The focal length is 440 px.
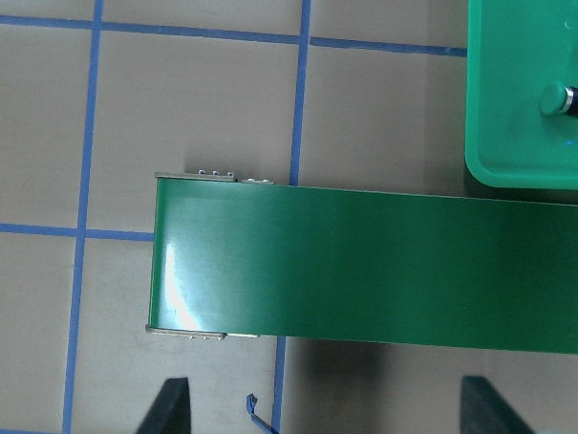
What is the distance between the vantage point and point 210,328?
0.438 metres

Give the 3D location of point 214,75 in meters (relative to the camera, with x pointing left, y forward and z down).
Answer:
(0.086, 0.512, -0.163)

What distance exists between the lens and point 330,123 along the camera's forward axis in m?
0.510

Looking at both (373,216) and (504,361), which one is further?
(504,361)

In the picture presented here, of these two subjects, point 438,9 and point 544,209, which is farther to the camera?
point 438,9

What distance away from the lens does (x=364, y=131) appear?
1.672ft

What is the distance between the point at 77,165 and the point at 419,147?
394mm

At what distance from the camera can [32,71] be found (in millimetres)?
514

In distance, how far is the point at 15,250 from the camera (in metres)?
0.510

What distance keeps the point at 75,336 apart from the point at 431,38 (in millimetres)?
534

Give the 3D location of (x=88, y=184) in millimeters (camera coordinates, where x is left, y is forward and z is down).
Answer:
(231, 511, -38)

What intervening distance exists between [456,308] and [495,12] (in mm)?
341

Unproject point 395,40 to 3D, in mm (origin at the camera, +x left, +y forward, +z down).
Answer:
(-123, 511, -204)

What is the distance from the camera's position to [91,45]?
1.685 feet

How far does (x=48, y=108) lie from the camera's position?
51.3 cm

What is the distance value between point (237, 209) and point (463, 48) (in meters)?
0.324

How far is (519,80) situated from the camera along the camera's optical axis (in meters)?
0.507

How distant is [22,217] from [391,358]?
454 mm

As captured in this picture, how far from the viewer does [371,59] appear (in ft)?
1.675

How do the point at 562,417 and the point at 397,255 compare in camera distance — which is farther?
the point at 562,417

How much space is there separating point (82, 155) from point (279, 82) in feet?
0.792
